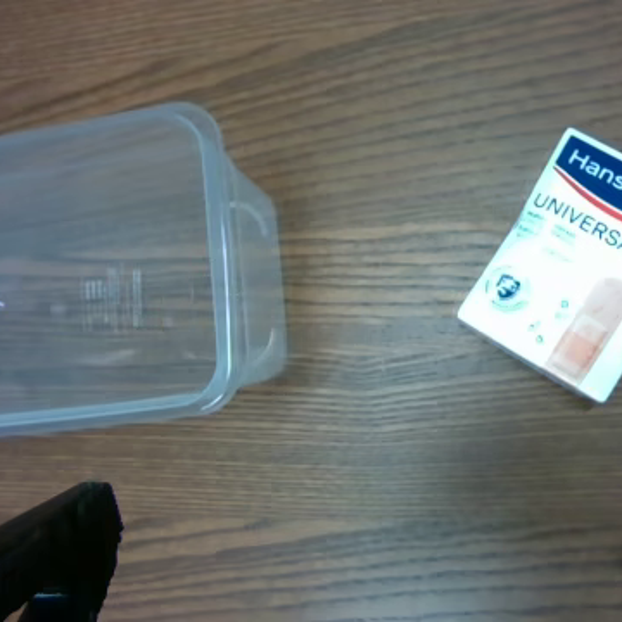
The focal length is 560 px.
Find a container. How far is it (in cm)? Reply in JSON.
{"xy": [83, 232], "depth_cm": 35.6}
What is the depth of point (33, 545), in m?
0.074
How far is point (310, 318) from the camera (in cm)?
32.3
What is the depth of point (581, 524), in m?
0.287
